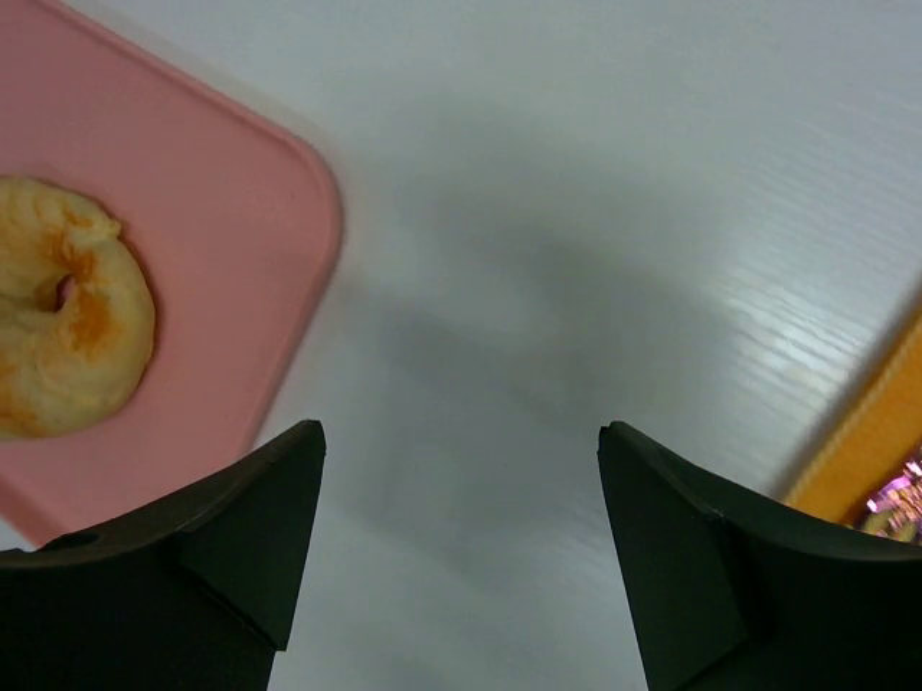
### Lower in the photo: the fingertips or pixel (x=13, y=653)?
Pixel (x=13, y=653) is lower in the photo.

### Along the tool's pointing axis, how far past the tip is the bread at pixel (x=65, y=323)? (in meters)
The axial distance from the jaws to the bread at pixel (x=65, y=323) is 0.066 m.

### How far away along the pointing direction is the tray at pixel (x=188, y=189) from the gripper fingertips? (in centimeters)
The approach-axis offset between the TCP and the tray at pixel (x=188, y=189) is 11.2 cm.

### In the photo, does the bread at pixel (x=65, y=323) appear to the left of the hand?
yes

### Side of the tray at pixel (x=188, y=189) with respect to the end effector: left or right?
To grasp the tray at pixel (x=188, y=189), the jaws have to slide left.

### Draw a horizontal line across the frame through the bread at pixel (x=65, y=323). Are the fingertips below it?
Yes.

